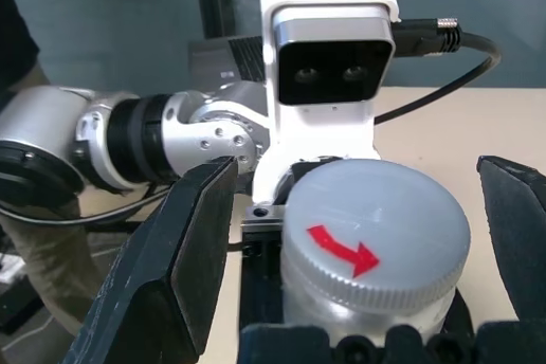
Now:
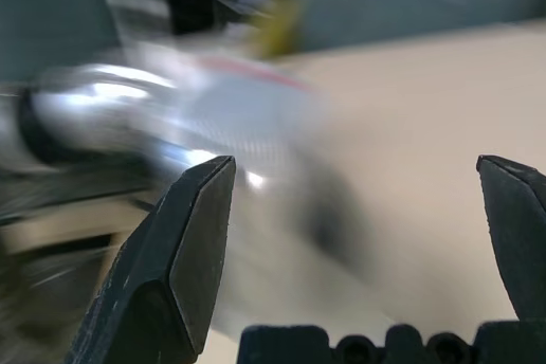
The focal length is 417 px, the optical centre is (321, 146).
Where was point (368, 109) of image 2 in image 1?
[446, 150]
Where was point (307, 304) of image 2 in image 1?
hidden
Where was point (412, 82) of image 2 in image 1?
[495, 127]
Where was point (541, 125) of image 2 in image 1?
out of view
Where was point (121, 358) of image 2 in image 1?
on the gripper
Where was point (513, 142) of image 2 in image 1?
out of view
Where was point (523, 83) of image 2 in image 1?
out of view
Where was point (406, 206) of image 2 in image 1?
[482, 268]
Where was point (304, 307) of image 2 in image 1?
hidden
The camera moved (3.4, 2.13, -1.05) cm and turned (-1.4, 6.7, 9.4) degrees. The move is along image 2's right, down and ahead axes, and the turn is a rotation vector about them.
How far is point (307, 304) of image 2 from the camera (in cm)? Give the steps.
Match in image 1: hidden, so can't triangulate
Depth ≈ 31.8 cm
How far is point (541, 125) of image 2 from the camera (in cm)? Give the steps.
Match in image 1: out of view, so can't triangulate
Depth ≈ 50.3 cm
